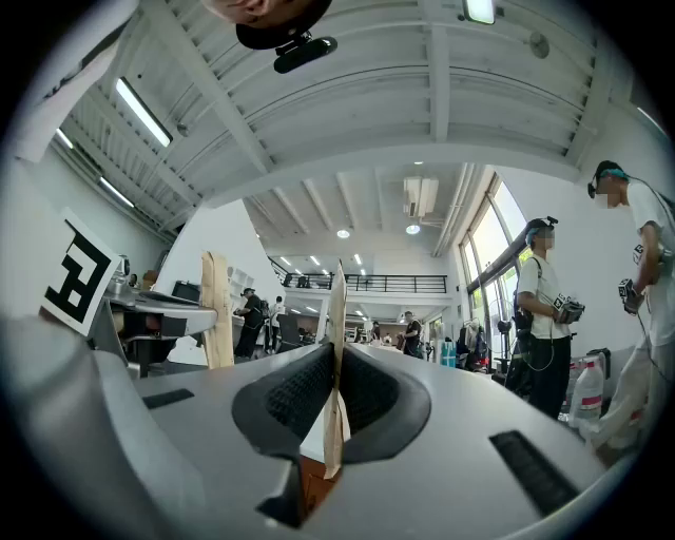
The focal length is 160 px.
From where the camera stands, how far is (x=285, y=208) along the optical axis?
6479mm

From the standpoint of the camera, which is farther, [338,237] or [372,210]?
[338,237]

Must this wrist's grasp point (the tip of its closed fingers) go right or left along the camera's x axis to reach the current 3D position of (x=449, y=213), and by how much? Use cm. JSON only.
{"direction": "right", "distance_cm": 343.5}

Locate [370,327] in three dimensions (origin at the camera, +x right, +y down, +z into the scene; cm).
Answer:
(46.6, 87.3, 219.1)

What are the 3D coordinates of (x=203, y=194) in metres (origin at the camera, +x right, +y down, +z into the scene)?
(-2.428, -1.301, 2.202)

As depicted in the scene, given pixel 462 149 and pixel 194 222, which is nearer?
pixel 462 149

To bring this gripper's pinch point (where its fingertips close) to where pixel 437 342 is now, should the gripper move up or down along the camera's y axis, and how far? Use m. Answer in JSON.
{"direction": "down", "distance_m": 2.647}

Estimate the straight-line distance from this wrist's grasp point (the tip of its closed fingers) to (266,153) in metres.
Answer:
2.164

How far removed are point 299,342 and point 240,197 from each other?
2172 millimetres

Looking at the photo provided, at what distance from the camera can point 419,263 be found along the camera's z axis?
6.059 m

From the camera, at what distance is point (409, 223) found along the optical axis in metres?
6.059

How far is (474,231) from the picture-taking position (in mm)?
4058

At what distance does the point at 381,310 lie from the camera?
6.424 m

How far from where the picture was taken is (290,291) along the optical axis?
23.933ft

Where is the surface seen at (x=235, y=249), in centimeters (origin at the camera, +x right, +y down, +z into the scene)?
(-245.8, -42.1, 342.3)

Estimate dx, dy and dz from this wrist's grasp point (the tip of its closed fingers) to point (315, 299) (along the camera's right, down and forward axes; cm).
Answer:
(-98.3, 135.6, 677.3)

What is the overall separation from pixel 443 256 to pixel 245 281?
278.29 inches

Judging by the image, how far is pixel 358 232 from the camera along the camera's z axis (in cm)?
724.6

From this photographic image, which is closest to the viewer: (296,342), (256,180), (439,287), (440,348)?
(256,180)

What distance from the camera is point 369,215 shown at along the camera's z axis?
21.128 feet

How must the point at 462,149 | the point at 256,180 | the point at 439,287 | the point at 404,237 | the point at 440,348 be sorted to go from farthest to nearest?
1. the point at 404,237
2. the point at 439,287
3. the point at 440,348
4. the point at 256,180
5. the point at 462,149

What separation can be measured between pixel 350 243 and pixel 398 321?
4.017 metres

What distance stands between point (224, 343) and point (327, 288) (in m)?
6.974

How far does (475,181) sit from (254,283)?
6430mm

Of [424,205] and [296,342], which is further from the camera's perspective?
[424,205]

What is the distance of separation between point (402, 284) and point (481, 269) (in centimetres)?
288.6

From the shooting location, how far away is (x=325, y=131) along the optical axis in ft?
4.285
